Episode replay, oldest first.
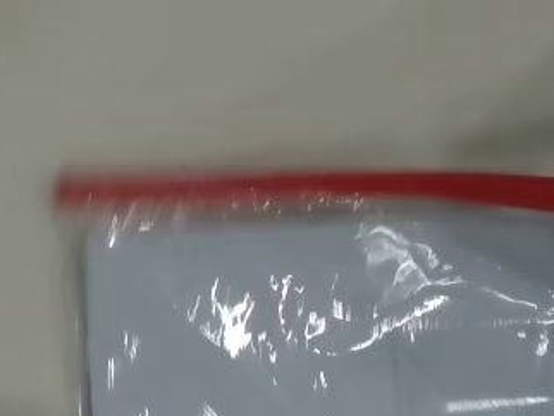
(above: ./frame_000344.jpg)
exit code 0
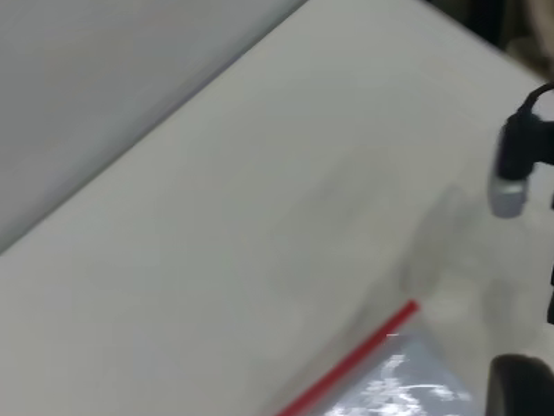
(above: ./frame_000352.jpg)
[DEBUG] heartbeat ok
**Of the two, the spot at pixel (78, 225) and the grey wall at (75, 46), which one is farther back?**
the spot at pixel (78, 225)

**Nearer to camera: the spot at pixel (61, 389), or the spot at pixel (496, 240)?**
the spot at pixel (61, 389)

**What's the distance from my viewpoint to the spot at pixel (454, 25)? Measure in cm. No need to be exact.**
86cm

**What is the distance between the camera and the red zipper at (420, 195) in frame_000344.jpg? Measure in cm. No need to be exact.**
41cm

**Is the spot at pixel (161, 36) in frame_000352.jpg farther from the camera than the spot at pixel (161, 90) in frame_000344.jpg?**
yes

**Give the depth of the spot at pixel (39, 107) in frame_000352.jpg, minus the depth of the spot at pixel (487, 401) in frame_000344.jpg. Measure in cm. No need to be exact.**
15cm

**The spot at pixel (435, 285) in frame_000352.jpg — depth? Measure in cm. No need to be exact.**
66cm

